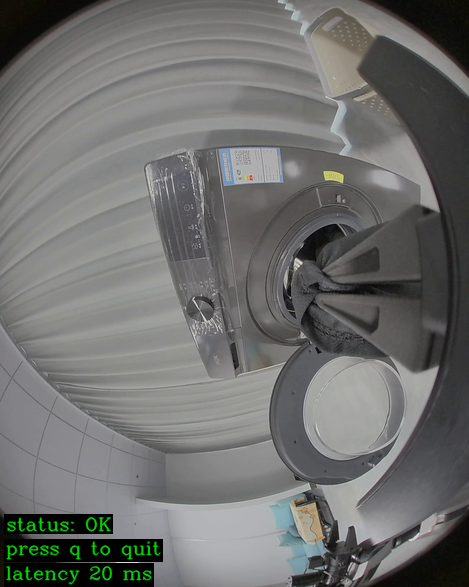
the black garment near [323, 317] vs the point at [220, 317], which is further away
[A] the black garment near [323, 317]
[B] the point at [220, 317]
[B] the point at [220, 317]
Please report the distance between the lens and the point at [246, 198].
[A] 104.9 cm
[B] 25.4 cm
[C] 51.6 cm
[B] 25.4 cm
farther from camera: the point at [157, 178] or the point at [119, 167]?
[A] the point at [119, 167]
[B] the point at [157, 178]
[A] the point at [119, 167]
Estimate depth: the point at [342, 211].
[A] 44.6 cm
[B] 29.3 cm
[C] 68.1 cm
[B] 29.3 cm
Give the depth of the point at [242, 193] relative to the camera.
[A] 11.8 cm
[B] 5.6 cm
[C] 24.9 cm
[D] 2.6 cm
[C] 24.9 cm
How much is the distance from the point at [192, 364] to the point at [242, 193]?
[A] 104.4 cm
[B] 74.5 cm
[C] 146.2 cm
[A] 104.4 cm
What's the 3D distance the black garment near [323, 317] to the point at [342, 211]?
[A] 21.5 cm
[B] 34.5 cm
[B] 34.5 cm
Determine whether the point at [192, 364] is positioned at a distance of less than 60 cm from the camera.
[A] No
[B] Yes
[A] No
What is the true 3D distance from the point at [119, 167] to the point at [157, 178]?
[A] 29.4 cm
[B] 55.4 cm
[B] 55.4 cm
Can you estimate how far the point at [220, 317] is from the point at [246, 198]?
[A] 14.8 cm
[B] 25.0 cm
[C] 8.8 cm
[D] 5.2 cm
[B] 25.0 cm
